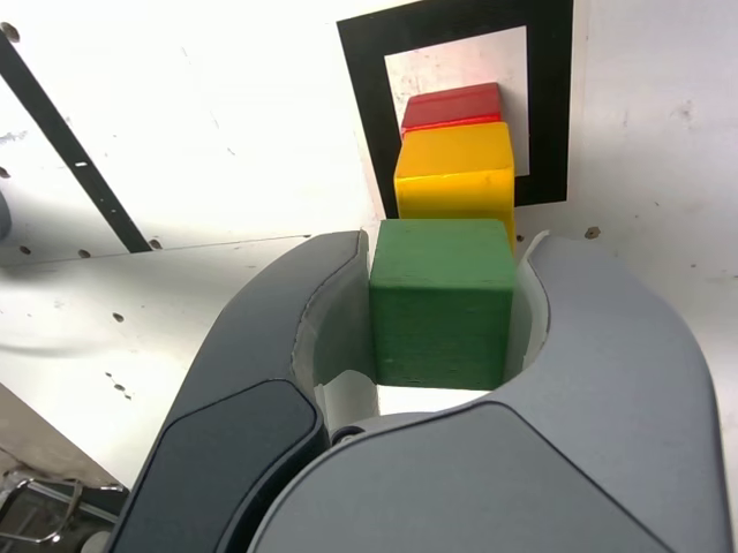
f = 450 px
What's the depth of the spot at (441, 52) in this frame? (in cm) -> 19.9 centimetres.
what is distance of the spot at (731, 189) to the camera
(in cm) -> 21.7 centimetres.
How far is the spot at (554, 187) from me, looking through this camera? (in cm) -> 23.2 centimetres.
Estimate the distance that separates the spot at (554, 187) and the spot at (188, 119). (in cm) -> 19.7 centimetres.
